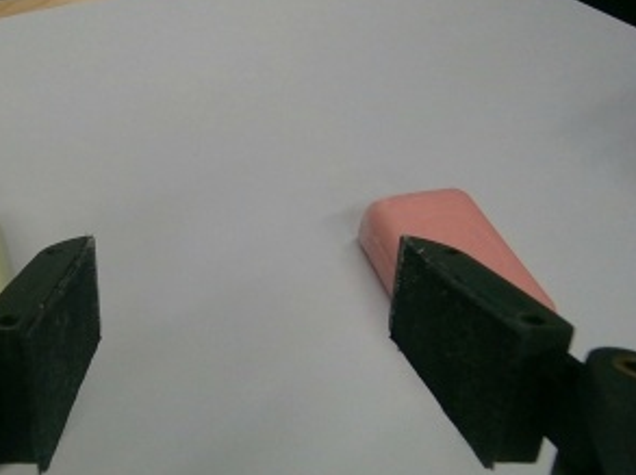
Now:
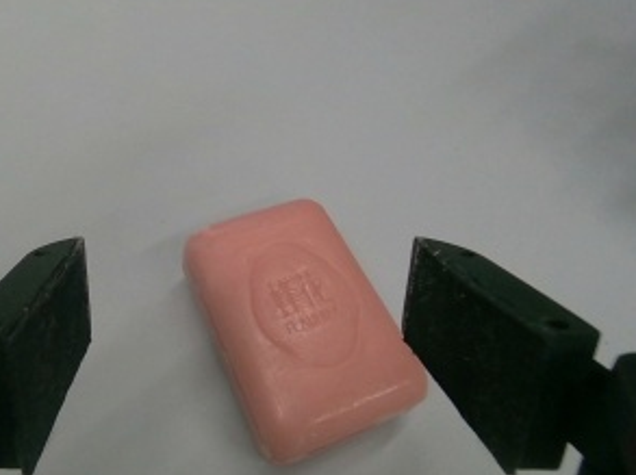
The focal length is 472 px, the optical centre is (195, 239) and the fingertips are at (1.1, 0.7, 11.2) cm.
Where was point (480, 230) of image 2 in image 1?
[584, 228]
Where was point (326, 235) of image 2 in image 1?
[474, 212]
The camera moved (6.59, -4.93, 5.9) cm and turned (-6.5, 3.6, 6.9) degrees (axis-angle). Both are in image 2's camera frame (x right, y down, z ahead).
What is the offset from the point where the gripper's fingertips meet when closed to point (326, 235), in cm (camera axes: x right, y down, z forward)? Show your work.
Same point in image 1: (474, 212)
Lens distortion: small
With the camera's turn undone = (474, 212) rotated by (6.5, -3.6, -6.9) degrees = (431, 128)
Disparity in y = 128 - 235 = -107 px
Pixels from centre = 128 - 239 = -111 px
Depth = (focal length * move down - pixels from centre * move ahead) / disparity = (472 * (-4.93) - (-111) * 5.9) / (-107) = (-2326.96 - (-654.9)) / (-107) = -1672.06 / (-107) = 15.6 cm
Right of the camera = (x - centre x) * depth / focal length = (326 - 195) * 15.6 / 472 = 4.3 cm
Down from the camera = (y - centre y) * depth / focal length = (235 - 239) * 15.6 / 472 = -0.1 cm
Offset = (right, down, depth) - fingertips = (4.3, -0.1, 15.6) - (1.1, 0.7, 11.2) = (3.2, -0.8, 4.4) cm
Would the fingertips close on that exact spot? no
